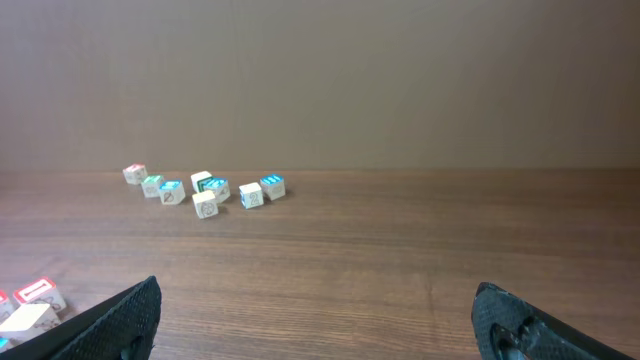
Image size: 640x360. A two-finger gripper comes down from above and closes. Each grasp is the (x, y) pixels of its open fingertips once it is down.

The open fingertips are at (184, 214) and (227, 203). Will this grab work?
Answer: Yes

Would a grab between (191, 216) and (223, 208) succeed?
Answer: Yes

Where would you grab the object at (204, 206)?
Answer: [[190, 213], [222, 204]]

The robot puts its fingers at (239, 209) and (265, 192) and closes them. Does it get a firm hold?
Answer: No

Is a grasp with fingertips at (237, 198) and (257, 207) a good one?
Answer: Yes

